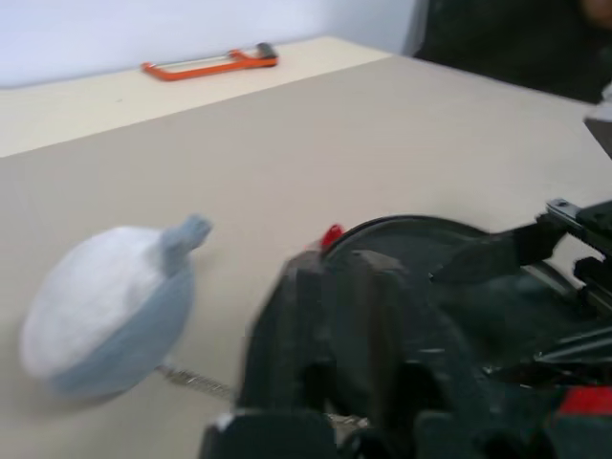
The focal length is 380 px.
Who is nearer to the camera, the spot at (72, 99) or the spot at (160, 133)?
It looks like the spot at (160, 133) is nearer.
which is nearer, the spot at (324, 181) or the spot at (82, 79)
The spot at (324, 181).
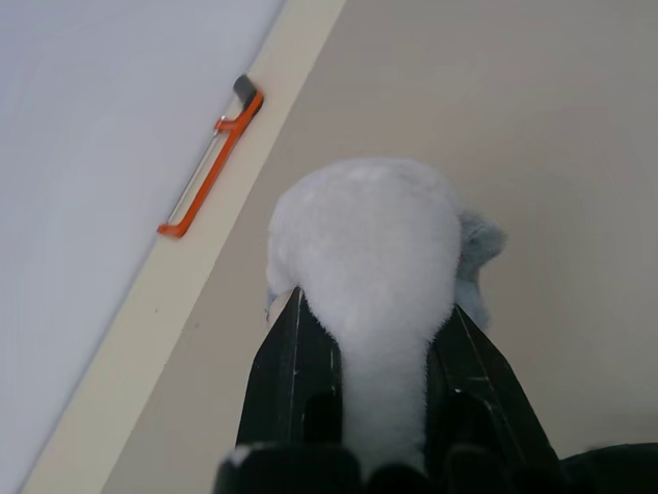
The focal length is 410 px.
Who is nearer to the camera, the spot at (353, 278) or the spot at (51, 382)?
It looks like the spot at (353, 278) is nearer.
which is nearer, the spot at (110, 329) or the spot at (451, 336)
The spot at (451, 336).
